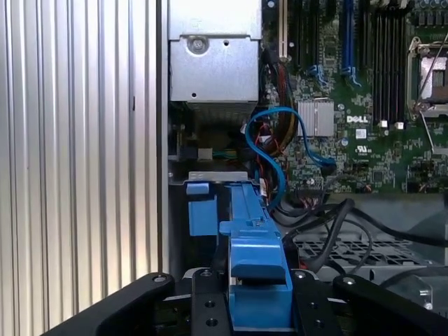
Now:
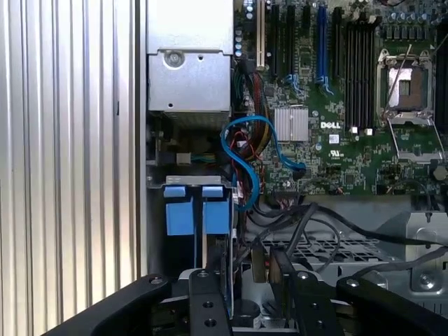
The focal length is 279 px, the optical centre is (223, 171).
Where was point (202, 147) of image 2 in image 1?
[223, 143]
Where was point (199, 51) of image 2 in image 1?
[225, 36]
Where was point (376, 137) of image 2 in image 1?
[408, 131]
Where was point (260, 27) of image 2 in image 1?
[282, 16]
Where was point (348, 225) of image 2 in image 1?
[376, 225]
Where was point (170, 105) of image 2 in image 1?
[193, 95]
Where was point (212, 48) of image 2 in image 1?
[238, 33]
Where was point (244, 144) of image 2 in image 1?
[267, 139]
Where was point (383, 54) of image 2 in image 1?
[414, 43]
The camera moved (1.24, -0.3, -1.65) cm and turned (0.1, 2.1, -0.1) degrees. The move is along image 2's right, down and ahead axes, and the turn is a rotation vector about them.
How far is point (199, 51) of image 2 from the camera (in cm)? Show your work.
Match in image 1: (225, 36)
Lens distortion: small
Corrected for the turn = (225, 36) rotated by (-0.1, -2.1, 0.1) degrees = (215, 37)
Parallax in x = 215 − 199 = 16 px
Pixels from centre = 215 − 223 = -8 px
Depth = (focal length × move right − pixels from centre × move ahead) ÷ parallax = (279 × 1.24 − (-8) × (-1.65)) ÷ 16 = (345.96 − 13.2) ÷ 16 = 332.76 ÷ 16 = 20.8 cm
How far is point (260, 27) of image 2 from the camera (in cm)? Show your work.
Match in image 1: (282, 16)
Lens distortion: small
Corrected for the turn = (282, 16) rotated by (-0.1, -2.1, 0.1) degrees = (272, 18)
Parallax in x = 272 − 260 = 12 px
Pixels from centre = 272 − 223 = 49 px
Depth = (focal length × move right − pixels from centre × move ahead) ÷ parallax = (279 × 1.24 − 49 × (-1.65)) ÷ 12 = (345.96 − (-80.85)) ÷ 12 = 426.81 ÷ 12 = 35.6 cm
